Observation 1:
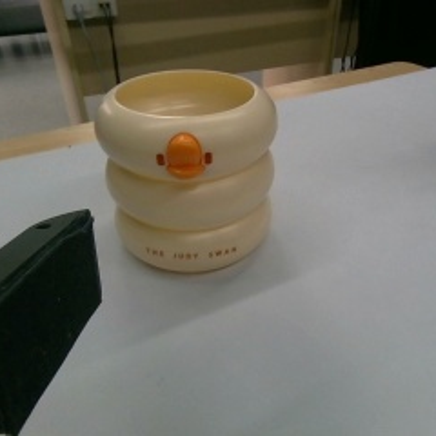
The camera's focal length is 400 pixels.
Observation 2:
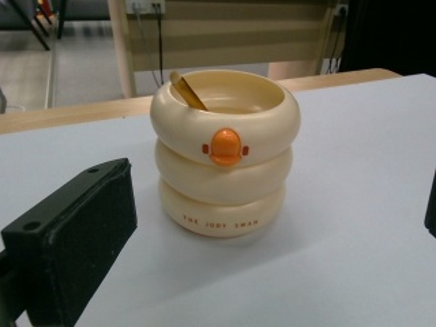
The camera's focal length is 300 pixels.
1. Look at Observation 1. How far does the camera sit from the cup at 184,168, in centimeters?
19.0cm.
